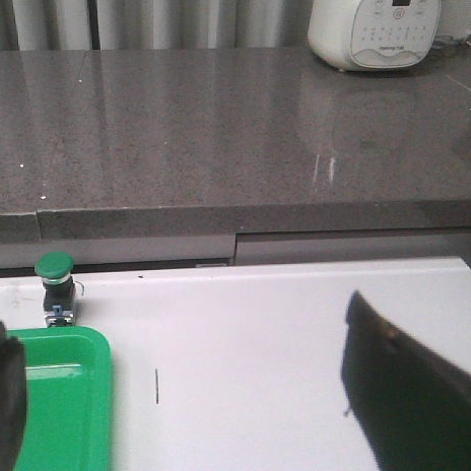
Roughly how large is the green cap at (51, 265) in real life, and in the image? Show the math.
Physical span ≈ 3.8 cm
Edges: (35, 265), (72, 265)
Apparent span = 72 - 35 = 37 px
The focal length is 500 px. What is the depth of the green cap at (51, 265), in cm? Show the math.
Distance = focal length · physical span / apparent span = 500 · 3.8 / 37 = 51.4 cm
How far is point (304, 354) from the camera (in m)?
0.503
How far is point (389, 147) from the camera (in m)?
0.687
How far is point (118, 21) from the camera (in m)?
1.067
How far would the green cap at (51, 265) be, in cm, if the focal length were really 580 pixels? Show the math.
Distance = focal length · physical span / apparent span = 580 · 3.8 / 37 = 59.6 cm
